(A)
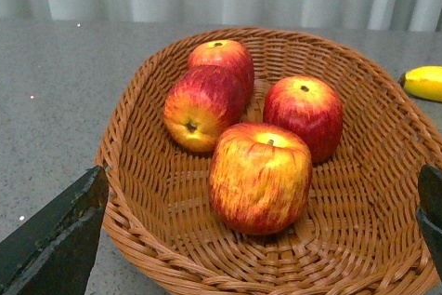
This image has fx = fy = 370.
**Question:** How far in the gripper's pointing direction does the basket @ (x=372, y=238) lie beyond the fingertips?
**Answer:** 0.090 metres

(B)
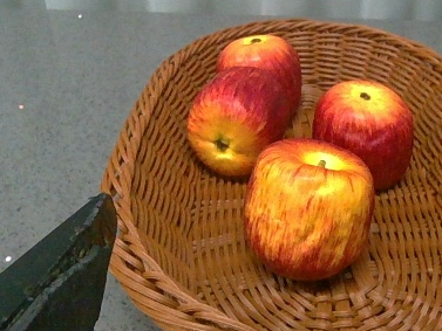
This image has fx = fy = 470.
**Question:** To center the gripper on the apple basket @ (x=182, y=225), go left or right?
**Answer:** Left

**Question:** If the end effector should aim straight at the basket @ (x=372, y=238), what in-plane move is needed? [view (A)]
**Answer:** Right 0.093 metres; down 0.140 metres

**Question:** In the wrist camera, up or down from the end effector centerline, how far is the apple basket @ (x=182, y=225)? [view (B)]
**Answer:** Down 0.133 metres

